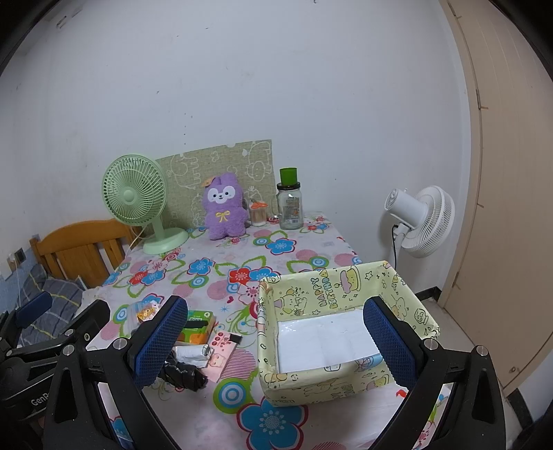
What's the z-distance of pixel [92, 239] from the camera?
70.7cm
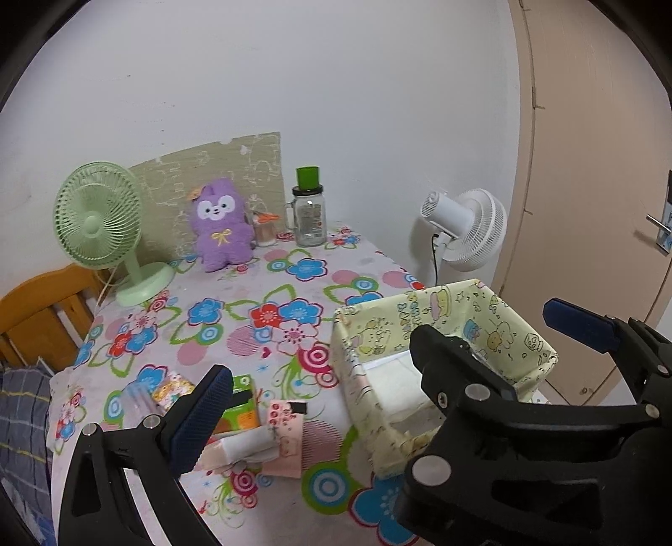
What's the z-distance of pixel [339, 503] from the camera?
18.2cm
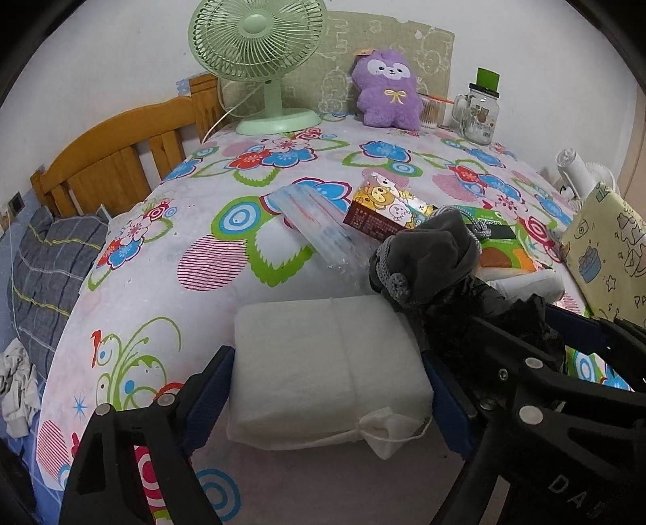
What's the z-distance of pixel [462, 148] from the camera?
37.3cm
